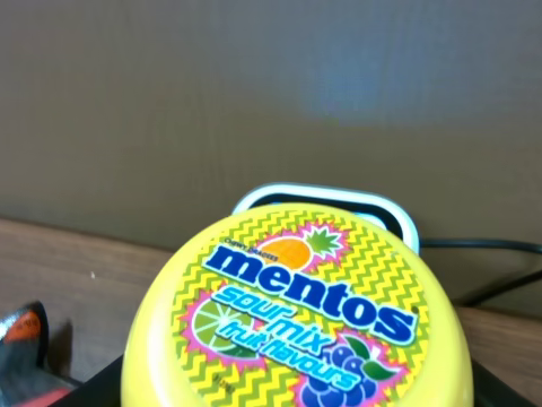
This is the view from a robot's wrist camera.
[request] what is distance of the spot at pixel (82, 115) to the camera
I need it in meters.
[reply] 0.240 meters
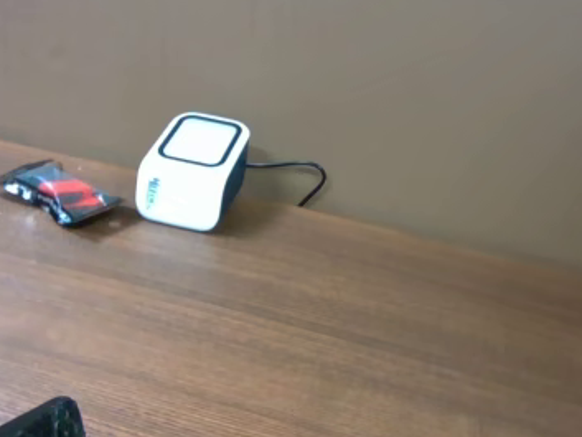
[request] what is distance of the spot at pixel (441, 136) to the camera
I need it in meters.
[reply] 0.597 meters
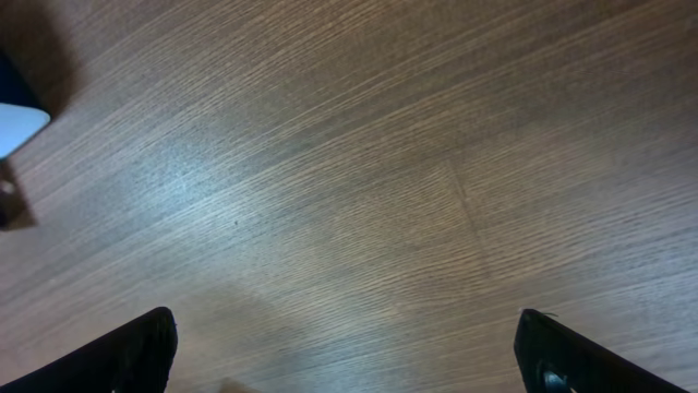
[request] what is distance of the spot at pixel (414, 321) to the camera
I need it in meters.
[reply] 0.278 meters
